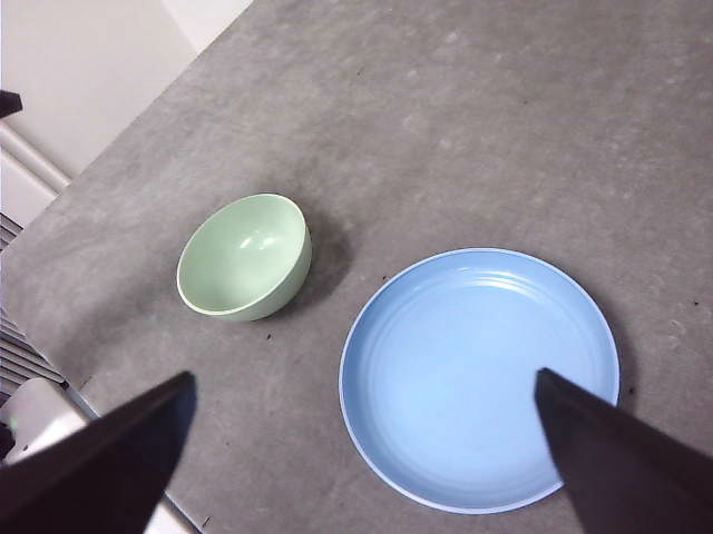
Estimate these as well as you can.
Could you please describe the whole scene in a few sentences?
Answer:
A light green bowl and a blue plate, both empty, rest on a mottled grey surface, with the bowl tilted to one side. Two dark, blurry gripper fingers reach in from the bottom corners, the right one overlapping the plate. Pale surfaces and some metal slats or bars can be seen along the left side.
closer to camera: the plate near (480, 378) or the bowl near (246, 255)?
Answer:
The plate.
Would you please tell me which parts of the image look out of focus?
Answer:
The dark gripper fingers in the bottom corners are blurry, while the rest is fairly clear.
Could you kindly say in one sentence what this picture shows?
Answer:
The picture shows a robot gripper's view of an empty blue plate and a tilted light green bowl on a grey surface.
